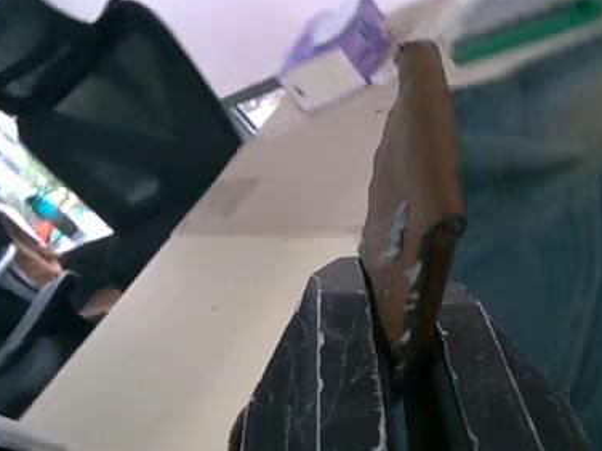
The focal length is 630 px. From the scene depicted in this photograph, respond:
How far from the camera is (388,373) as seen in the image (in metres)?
0.070

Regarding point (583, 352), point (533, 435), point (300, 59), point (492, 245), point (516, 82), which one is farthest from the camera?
point (300, 59)

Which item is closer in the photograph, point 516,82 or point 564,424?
point 564,424

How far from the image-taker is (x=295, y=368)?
6.7 centimetres

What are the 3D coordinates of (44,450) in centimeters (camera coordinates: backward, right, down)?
(-24.3, -9.6, 8.4)

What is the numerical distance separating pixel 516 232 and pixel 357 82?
1.183 feet

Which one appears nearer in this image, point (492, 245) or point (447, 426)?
point (447, 426)

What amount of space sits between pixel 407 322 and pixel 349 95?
2.053 feet

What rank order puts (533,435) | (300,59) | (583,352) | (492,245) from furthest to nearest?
(300,59), (492,245), (583,352), (533,435)

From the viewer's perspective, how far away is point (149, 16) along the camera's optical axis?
3.117 ft

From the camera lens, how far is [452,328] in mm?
72

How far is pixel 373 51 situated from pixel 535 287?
42.8 centimetres

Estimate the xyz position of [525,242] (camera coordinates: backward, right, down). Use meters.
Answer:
(-0.327, 0.119, 0.009)

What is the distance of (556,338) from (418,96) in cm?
23.7

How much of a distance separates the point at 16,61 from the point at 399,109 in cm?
109.5

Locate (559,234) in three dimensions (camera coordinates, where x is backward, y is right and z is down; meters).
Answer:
(-0.313, 0.132, 0.005)

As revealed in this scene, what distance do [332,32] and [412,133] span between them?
0.614 meters

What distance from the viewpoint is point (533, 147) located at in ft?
1.245

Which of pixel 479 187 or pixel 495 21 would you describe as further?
pixel 495 21

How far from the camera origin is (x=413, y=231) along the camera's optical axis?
64 mm

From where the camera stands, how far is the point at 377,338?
0.071 m

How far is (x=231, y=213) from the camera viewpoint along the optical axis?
67.4cm

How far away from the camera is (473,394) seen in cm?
6.3
